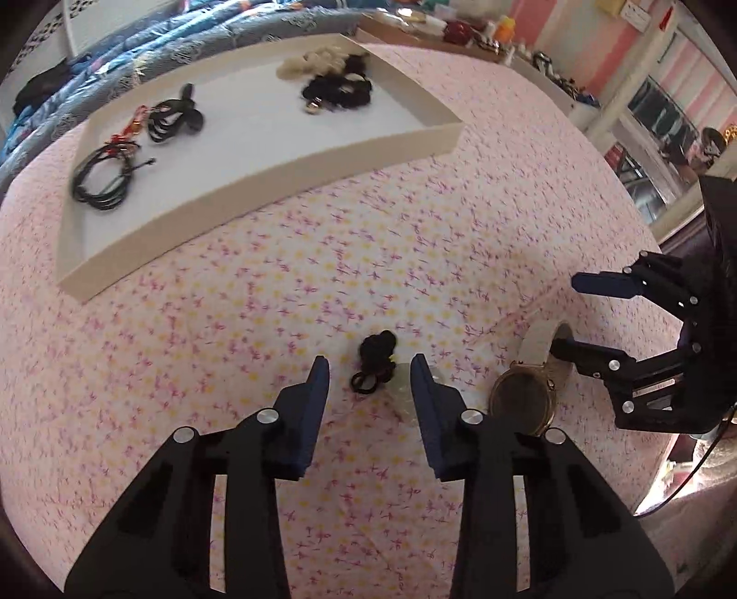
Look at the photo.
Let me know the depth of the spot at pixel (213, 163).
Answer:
0.183 meters
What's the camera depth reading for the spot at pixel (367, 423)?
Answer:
0.139 meters
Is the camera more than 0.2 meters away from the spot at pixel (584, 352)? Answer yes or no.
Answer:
no
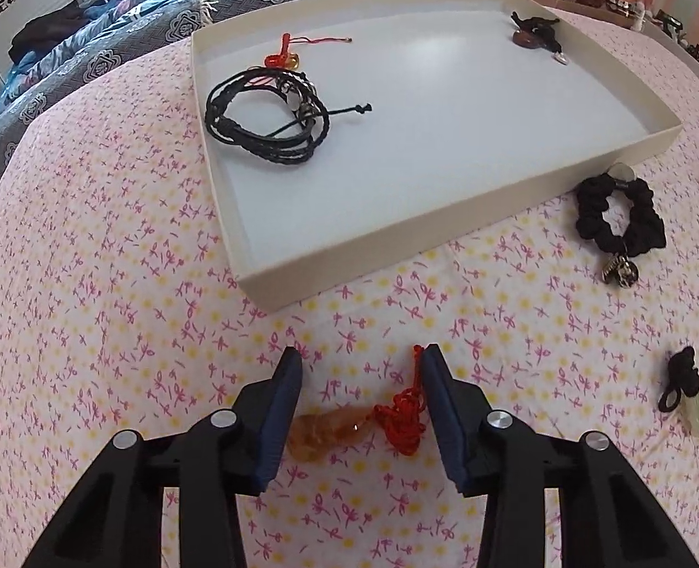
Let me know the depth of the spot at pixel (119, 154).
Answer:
0.189 meters
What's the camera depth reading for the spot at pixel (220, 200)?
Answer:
0.130 meters
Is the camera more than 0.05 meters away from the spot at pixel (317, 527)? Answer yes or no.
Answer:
yes
